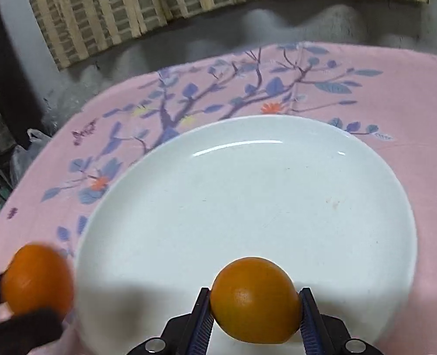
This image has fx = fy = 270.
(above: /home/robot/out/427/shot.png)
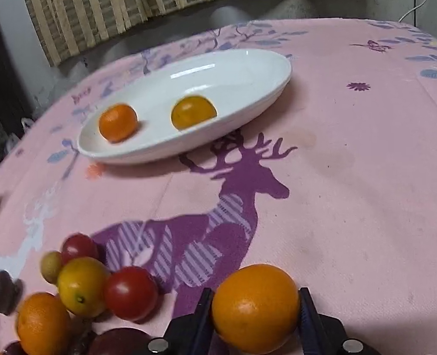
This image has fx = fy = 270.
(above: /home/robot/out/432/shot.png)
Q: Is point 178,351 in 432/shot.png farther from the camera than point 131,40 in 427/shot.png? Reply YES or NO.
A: NO
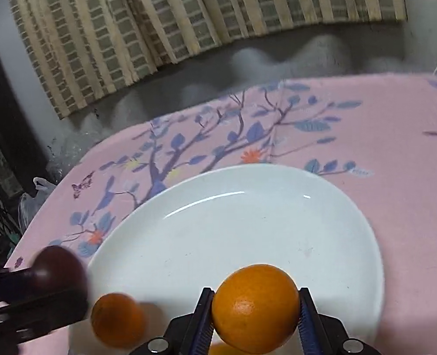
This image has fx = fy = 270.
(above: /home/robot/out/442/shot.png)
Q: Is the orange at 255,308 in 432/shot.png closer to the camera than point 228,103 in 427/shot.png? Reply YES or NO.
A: YES
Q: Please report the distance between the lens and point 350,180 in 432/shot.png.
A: 16.1 cm
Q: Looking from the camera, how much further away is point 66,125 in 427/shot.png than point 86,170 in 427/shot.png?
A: 18.0 cm
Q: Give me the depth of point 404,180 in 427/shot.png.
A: 18.9 cm
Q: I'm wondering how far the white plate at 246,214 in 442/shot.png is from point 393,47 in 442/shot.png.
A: 85.8 cm
